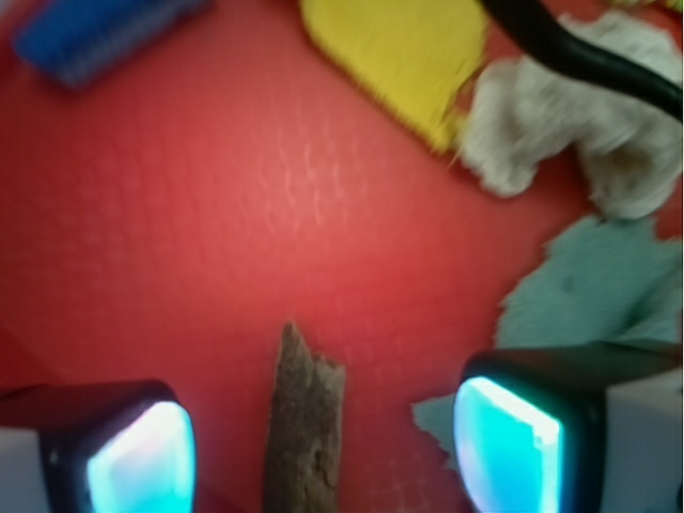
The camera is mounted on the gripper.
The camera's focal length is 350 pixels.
The depth of the surface at column 314, row 405 is 10.6 centimetres.
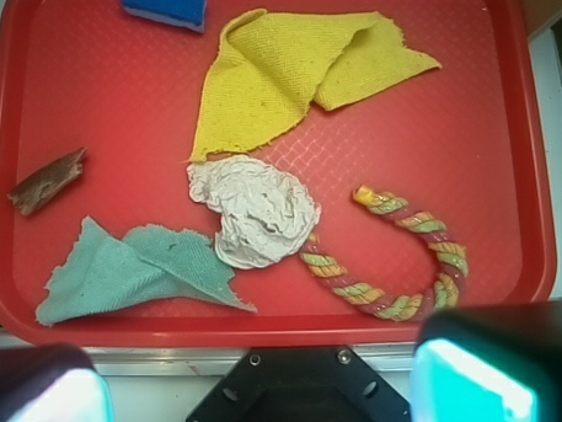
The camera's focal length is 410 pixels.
The depth of the surface at column 181, row 112 is 30.4 centimetres.
